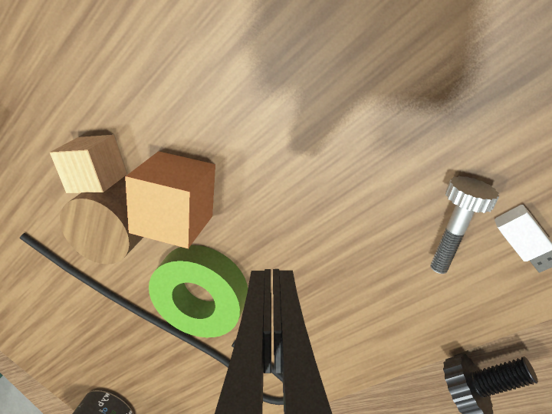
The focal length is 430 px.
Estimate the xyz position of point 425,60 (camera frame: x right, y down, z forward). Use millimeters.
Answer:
(72, -70, 205)

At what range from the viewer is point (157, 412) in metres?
0.406

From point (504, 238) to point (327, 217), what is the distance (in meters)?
0.099

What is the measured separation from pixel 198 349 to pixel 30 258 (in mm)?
154

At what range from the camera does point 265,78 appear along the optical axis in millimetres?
228

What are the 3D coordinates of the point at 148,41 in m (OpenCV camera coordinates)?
(-0.070, -0.090, 0.234)

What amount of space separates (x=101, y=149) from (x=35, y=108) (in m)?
0.059

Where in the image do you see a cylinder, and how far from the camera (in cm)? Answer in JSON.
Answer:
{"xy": [100, 225], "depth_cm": 26.1}

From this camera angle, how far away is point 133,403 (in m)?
0.409

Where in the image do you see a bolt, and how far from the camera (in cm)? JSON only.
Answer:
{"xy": [467, 203], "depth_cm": 20.9}

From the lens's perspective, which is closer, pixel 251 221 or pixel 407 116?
pixel 407 116

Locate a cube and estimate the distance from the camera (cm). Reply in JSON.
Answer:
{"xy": [170, 198], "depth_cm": 23.4}

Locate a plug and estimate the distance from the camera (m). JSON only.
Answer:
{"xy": [526, 237], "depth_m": 0.223}

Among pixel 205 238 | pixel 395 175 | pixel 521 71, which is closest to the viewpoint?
pixel 521 71

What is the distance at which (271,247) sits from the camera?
0.918 feet

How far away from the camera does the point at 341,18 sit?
20.5cm

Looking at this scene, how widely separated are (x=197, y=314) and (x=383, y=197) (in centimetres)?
15.6

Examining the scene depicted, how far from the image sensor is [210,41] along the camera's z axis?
0.226 meters

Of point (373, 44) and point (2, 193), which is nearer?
point (373, 44)

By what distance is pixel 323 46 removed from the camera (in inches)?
8.38

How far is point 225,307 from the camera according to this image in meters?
0.290
